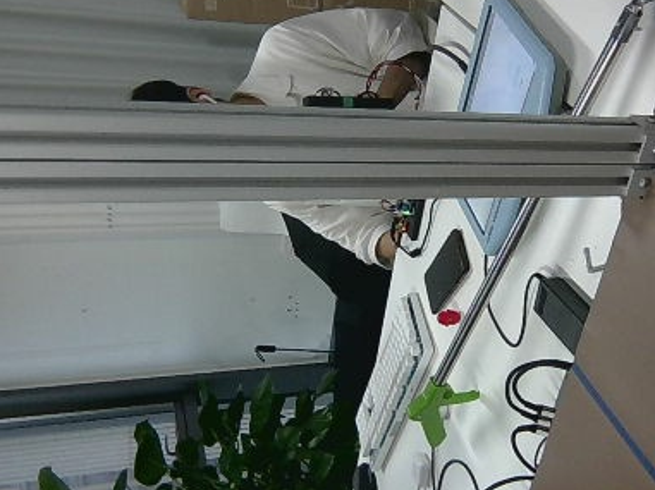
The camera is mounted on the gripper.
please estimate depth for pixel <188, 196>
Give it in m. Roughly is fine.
0.55 m from the camera.

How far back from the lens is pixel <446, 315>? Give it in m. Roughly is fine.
Close to 1.21 m.

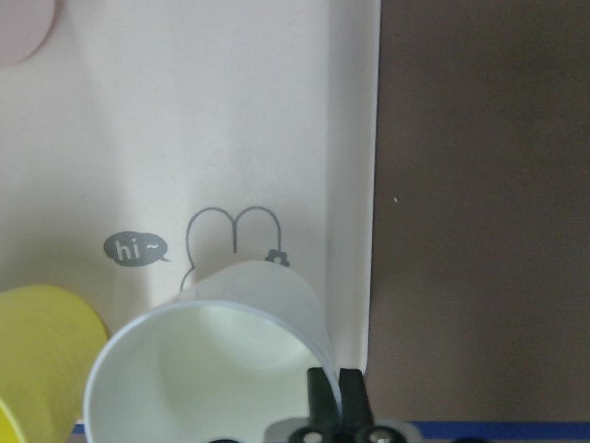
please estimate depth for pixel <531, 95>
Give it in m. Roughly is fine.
0.20 m from the camera.

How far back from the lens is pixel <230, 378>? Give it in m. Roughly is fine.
Close to 0.21 m.

